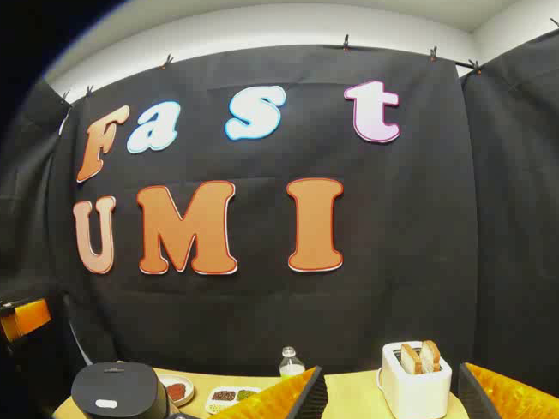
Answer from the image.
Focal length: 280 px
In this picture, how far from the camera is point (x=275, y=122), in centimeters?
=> 88.8
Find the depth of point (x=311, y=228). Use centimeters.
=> 82.6
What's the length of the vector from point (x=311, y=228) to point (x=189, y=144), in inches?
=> 21.5
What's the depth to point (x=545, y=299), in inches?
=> 17.5
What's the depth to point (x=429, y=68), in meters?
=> 0.885
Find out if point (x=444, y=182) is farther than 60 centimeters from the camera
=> Yes
